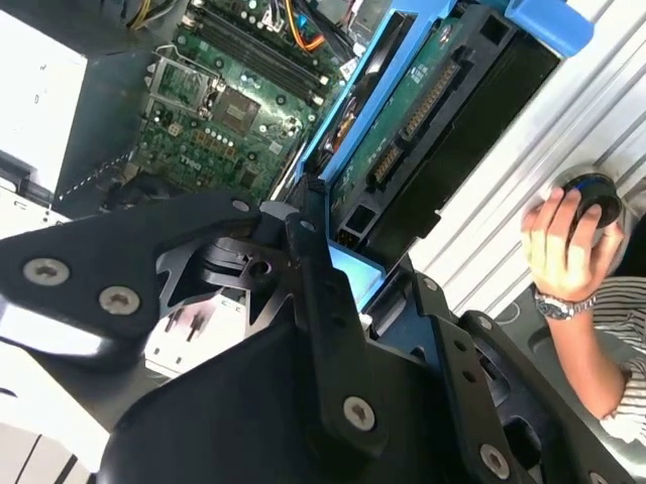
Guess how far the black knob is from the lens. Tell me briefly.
Estimated at 0.440 m.
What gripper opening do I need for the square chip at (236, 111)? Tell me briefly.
0.043 m
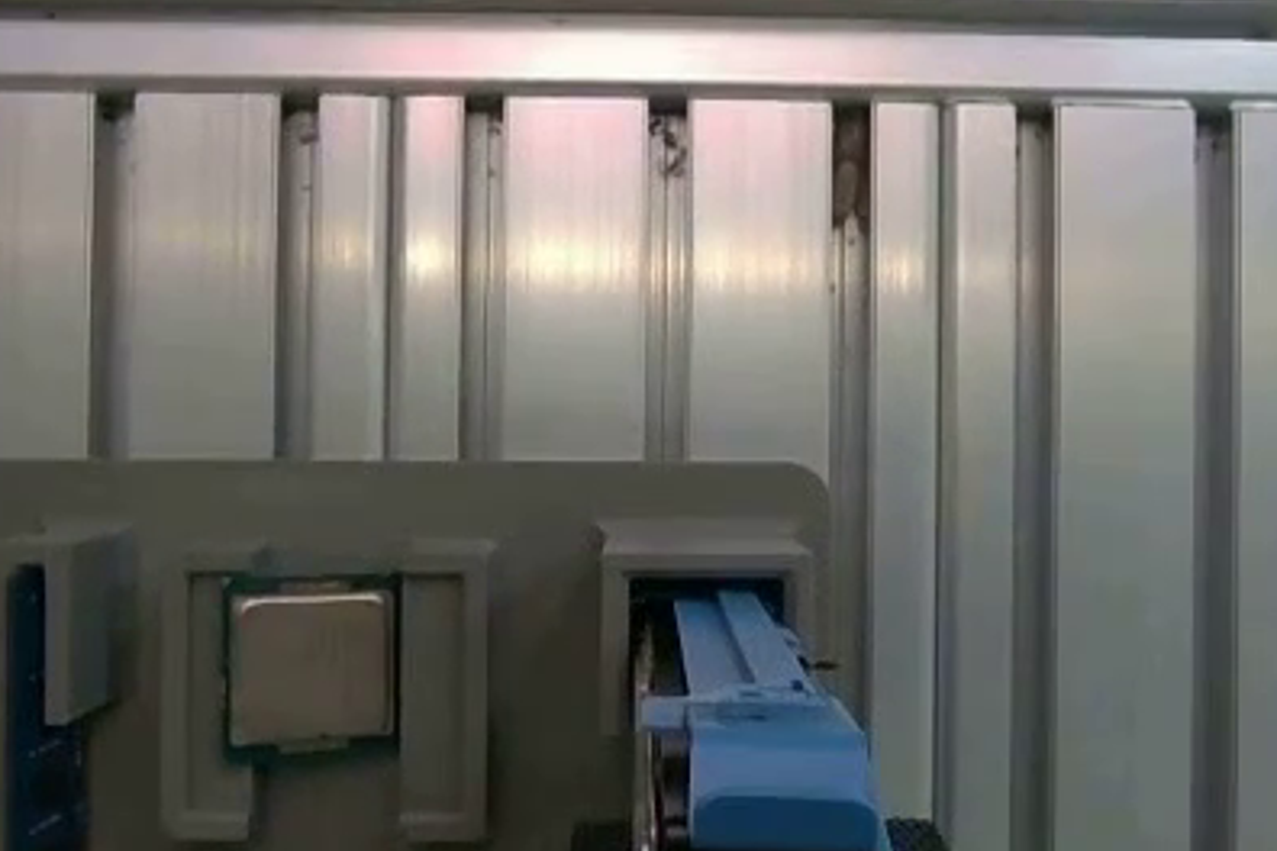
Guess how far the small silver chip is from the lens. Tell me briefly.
Estimated at 0.255 m.
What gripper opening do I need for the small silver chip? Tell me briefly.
0.031 m
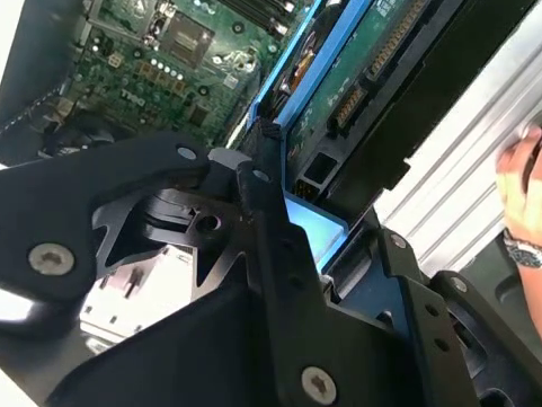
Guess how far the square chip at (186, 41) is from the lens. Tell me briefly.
Estimated at 0.439 m.
